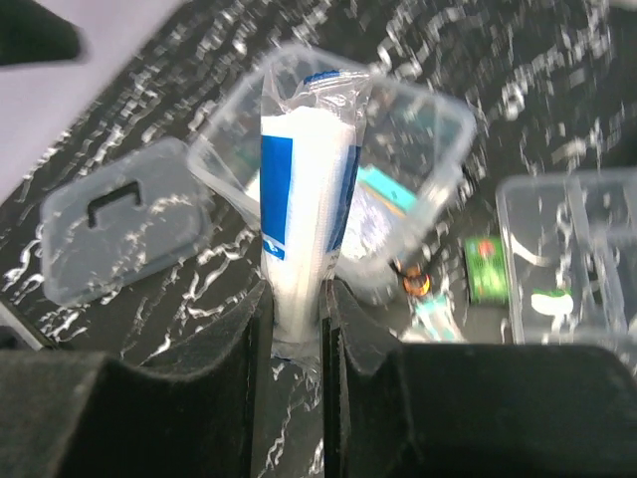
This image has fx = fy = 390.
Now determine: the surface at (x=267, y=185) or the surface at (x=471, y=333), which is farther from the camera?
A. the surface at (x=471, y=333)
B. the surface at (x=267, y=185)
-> A.
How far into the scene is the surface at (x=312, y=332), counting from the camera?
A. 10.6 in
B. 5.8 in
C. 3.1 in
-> B.
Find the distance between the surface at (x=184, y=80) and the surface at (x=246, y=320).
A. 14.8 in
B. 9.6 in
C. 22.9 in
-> C.
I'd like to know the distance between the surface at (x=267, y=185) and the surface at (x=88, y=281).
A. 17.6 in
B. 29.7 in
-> A.
